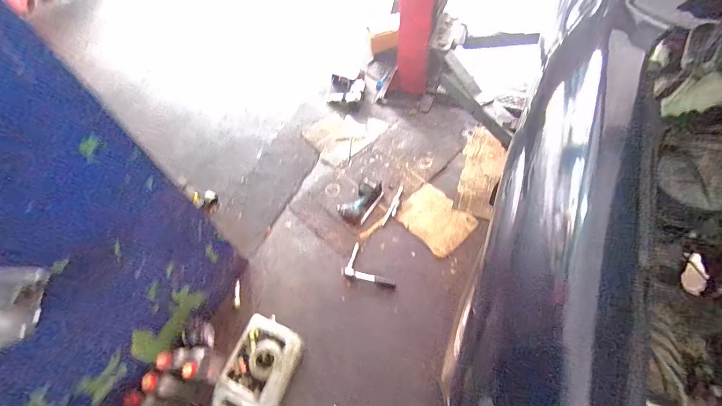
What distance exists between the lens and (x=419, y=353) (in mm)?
1429

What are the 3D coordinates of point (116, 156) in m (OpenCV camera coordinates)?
(-0.672, -0.128, 0.904)

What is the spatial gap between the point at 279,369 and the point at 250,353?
134mm

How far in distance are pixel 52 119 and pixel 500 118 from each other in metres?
1.852

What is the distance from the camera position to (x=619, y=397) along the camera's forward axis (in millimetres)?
378

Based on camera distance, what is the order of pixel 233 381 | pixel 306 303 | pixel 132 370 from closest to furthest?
pixel 132 370
pixel 233 381
pixel 306 303

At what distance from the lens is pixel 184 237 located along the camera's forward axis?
1.243 meters

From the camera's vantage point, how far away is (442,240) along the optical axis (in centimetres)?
164.8

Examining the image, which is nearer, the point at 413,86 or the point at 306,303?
the point at 306,303

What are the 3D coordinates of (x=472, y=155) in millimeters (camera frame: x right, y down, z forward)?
(666, -286, 1974)

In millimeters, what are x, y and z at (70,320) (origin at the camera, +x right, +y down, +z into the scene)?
(-822, 331, 930)

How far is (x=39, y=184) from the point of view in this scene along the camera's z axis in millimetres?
742

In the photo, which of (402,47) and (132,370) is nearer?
(132,370)

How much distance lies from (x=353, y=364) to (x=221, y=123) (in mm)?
1696

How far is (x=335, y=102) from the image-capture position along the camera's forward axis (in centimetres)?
229.2

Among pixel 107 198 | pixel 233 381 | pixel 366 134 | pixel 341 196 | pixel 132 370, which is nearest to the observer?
pixel 107 198

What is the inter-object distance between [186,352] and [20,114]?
0.993 metres

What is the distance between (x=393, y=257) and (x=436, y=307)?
0.304m

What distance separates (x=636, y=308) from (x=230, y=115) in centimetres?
233.6

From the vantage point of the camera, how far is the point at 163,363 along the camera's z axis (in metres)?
1.225

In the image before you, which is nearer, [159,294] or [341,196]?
[159,294]

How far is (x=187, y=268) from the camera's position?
4.209 ft

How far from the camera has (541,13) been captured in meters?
2.015
